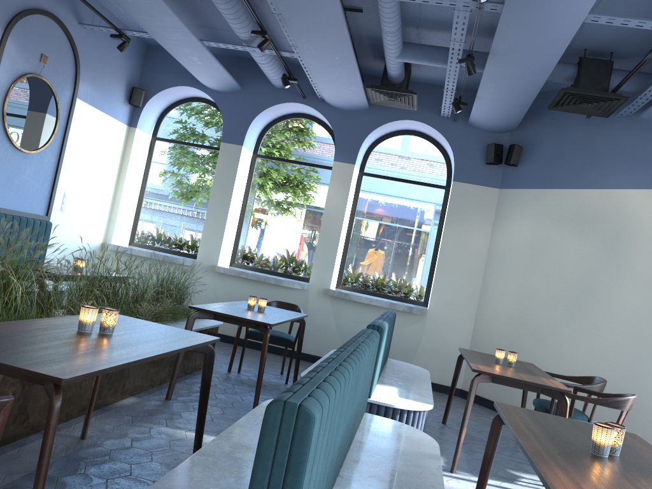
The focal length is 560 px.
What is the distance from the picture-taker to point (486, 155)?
719 centimetres

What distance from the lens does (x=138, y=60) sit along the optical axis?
7988mm

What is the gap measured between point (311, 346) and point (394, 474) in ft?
16.5

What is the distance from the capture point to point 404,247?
7.83 meters

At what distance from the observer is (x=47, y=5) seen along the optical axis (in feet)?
20.0

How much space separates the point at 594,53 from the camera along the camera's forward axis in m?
5.66

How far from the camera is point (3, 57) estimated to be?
18.5ft

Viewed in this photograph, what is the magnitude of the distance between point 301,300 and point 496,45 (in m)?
4.03

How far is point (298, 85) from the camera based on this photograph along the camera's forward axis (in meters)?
7.23

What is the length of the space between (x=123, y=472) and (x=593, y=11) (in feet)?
16.6

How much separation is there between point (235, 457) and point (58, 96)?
5663 mm

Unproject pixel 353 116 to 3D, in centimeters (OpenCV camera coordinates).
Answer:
(37, -172, 757)

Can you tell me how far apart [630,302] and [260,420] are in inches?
173

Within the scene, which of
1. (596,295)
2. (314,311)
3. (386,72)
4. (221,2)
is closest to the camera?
(221,2)

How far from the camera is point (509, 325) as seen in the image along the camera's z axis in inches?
264

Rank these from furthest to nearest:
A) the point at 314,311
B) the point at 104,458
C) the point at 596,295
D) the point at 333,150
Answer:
the point at 333,150, the point at 314,311, the point at 596,295, the point at 104,458

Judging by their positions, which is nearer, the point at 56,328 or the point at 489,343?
the point at 56,328

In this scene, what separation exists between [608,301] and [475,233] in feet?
6.10

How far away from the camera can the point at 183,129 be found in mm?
8493

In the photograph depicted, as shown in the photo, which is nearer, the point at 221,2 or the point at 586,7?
the point at 586,7

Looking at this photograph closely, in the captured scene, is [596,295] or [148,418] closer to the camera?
[148,418]

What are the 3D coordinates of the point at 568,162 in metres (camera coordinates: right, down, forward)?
(2.78, -0.94, 6.48)

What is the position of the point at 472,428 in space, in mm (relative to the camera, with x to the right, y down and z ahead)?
(1436, 1804, 5526)
